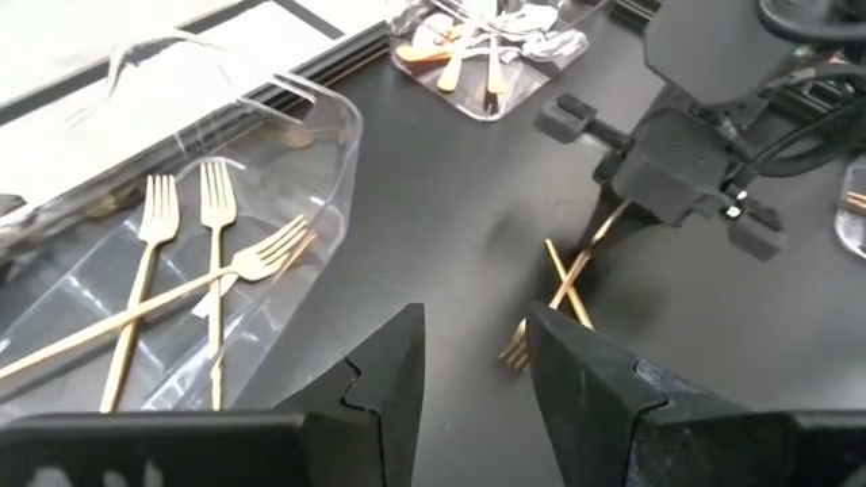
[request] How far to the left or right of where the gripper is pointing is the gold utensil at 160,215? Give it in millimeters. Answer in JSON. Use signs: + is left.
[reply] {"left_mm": 218}
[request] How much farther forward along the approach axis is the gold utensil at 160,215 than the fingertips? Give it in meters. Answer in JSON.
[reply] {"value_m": 0.217}
